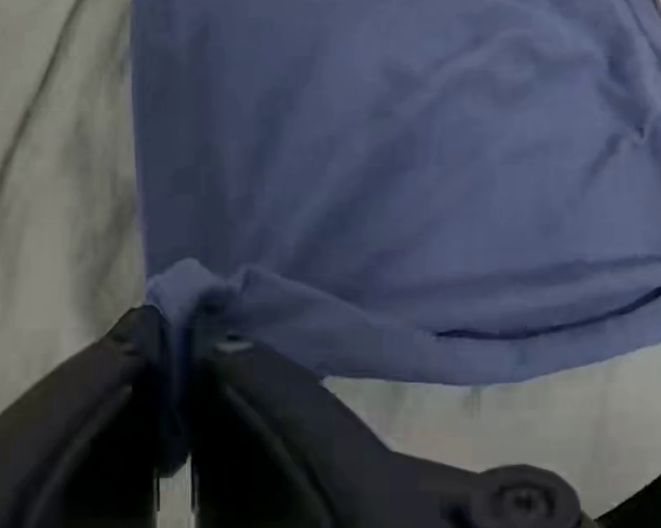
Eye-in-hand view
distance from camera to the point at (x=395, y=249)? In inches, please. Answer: The camera is 9 inches from the point at (x=395, y=249).
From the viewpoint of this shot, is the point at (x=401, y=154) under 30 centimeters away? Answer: Yes.
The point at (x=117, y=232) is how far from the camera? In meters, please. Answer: Looks like 0.17 meters.
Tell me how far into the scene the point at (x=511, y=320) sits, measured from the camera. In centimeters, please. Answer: Its depth is about 25 centimeters.
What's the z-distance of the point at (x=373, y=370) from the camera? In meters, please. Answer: The camera is 0.21 meters from the point at (x=373, y=370).
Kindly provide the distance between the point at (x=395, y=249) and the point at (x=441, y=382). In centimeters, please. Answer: 7 centimeters or so.
